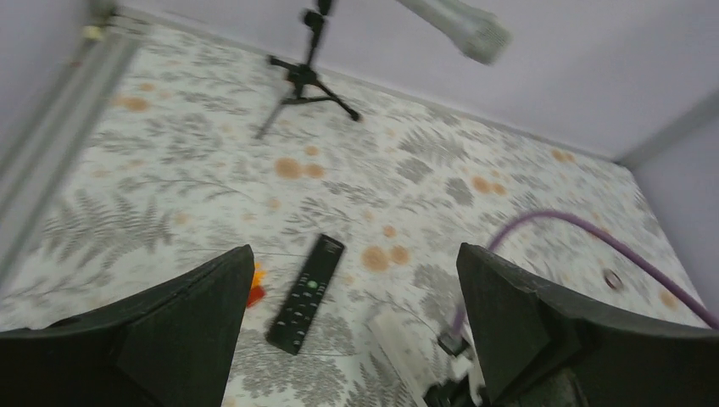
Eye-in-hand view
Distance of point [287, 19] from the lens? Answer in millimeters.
It's about 629 millimeters away.
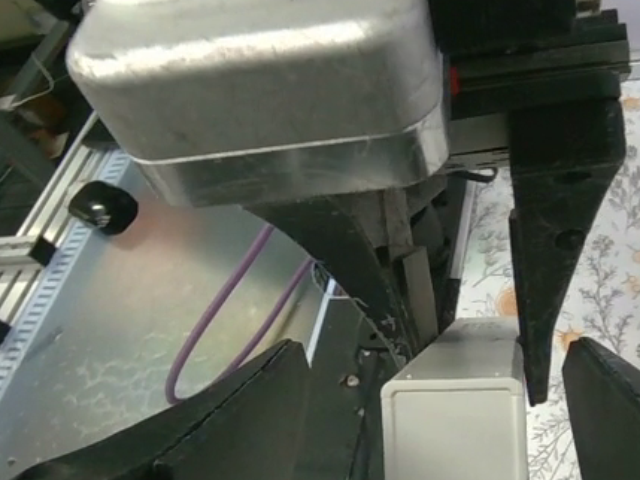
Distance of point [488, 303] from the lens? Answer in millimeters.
It's about 524 millimeters away.
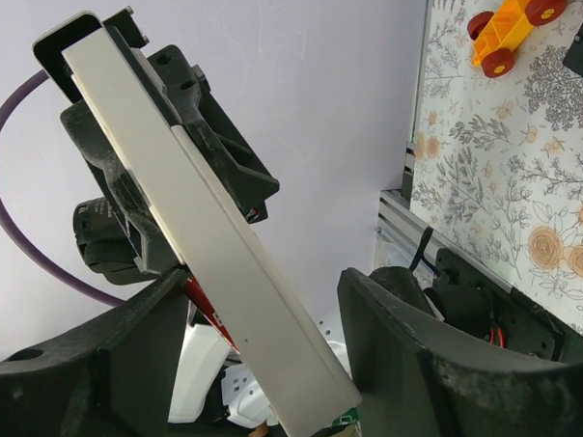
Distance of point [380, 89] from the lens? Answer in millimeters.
It's about 680 millimeters away.
